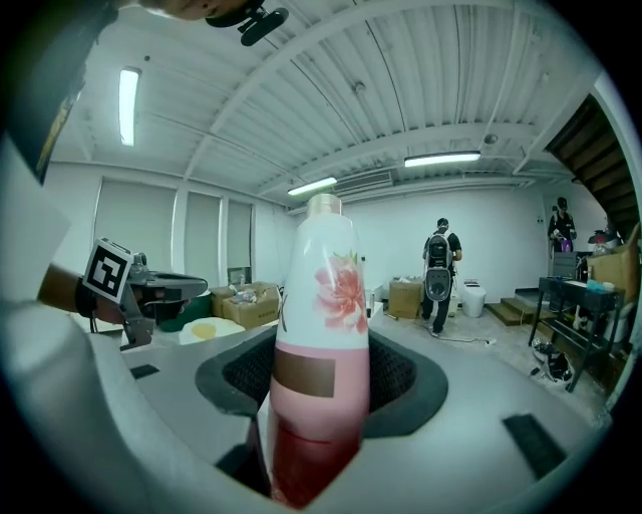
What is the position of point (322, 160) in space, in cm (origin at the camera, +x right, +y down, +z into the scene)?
(2.1, -170.9, 249.9)

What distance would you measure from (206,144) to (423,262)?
14.762 feet

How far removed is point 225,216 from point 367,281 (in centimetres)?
382.5

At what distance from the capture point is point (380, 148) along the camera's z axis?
76.03 inches

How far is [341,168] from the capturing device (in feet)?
9.362

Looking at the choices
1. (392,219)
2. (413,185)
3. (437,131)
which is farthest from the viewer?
(392,219)

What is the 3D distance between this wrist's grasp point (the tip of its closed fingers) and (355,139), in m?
2.672

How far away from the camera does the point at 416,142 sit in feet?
5.424

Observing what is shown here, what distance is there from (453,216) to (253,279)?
198.93 inches

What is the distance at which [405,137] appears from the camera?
1.705m

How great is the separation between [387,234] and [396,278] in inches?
42.23

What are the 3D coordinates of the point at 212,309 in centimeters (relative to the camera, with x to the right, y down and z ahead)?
(-207.8, 106.1, 242.5)

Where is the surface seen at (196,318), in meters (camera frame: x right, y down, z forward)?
(-2.100, 1.086, 1.999)

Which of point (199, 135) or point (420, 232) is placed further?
point (420, 232)

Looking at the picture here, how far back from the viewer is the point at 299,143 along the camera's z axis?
6.867 ft

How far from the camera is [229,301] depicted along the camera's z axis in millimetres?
2183

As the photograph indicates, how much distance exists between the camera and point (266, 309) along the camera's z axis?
7.661ft

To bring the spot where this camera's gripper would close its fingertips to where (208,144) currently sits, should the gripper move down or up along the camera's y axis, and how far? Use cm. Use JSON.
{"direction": "up", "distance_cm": 160.5}

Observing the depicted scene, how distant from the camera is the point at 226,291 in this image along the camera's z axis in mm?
2466

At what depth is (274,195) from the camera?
394.5cm

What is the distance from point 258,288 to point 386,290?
285.8 cm

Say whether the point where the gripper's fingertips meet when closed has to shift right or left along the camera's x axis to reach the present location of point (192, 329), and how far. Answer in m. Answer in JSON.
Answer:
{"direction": "left", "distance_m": 1.711}

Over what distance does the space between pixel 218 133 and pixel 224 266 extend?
267.7 cm

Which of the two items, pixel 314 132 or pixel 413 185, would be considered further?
pixel 413 185

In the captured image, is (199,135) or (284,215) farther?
(284,215)

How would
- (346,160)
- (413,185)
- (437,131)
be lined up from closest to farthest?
(437,131) → (346,160) → (413,185)

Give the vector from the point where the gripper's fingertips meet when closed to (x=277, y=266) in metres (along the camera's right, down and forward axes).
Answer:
(-1.301, 0.319, 4.285)
